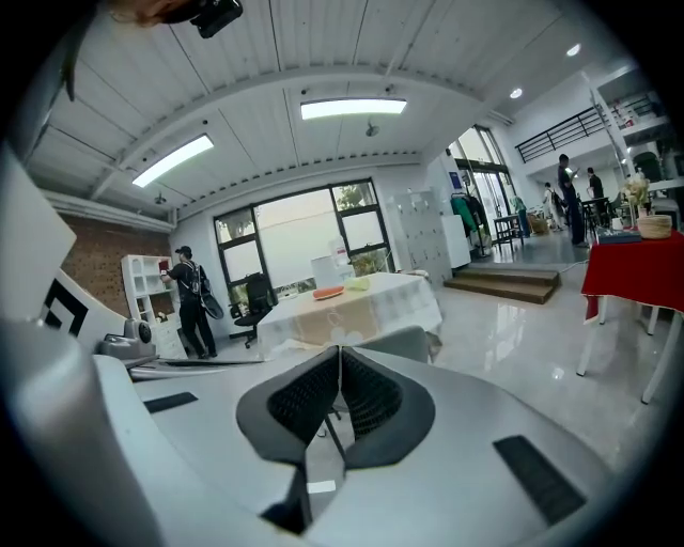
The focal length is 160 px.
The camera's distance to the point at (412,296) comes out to 0.67 m.
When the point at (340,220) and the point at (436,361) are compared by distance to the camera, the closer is the point at (436,361).
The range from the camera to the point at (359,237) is 3.31 m.
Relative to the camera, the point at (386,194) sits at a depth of 3.02 m.
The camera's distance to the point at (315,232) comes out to 3.18 m.
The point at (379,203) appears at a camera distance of 3.19 m.
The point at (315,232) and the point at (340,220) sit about 0.56 m from each other.
